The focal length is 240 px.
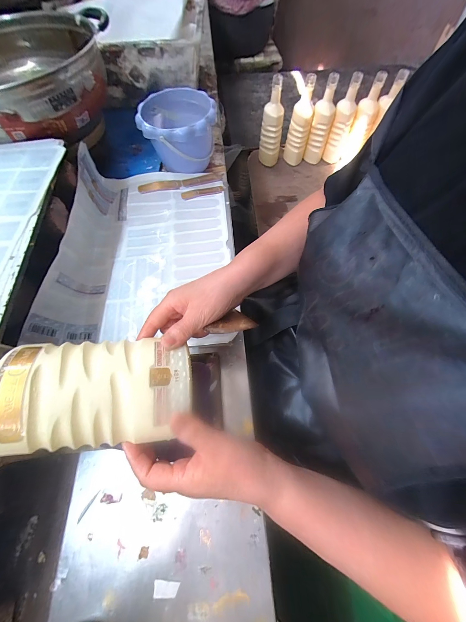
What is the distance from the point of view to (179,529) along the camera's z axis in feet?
0.950

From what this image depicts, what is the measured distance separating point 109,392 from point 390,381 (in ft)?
0.793

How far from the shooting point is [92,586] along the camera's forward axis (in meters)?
0.271

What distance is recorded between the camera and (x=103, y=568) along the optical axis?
0.909ft

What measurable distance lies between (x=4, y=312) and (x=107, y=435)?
0.194 m

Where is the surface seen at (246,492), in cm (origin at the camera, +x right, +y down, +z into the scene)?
(1.3, 16.9, 22.3)

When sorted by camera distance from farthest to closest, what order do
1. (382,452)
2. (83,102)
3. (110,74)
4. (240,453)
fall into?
1. (110,74)
2. (83,102)
3. (240,453)
4. (382,452)

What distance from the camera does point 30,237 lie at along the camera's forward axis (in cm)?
31.9

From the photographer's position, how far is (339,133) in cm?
87.1

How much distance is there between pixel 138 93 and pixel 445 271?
2.669 feet

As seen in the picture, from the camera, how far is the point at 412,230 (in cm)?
17.7

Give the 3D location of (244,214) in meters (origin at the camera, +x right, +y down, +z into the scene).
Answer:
(0.050, -0.418, 1.037)

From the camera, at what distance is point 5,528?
0.960ft

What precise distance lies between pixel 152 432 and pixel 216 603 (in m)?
0.210

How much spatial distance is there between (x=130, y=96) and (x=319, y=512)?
92.6cm

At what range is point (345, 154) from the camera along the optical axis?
0.939 m

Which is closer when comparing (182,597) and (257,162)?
(182,597)

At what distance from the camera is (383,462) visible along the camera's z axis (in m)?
0.194

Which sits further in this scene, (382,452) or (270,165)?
(270,165)

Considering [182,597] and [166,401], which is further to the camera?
[182,597]

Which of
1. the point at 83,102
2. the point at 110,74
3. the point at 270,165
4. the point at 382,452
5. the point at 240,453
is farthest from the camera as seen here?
the point at 270,165

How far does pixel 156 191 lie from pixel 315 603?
0.855 meters

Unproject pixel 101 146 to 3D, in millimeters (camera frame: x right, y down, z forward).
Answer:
(-289, -359, 523)
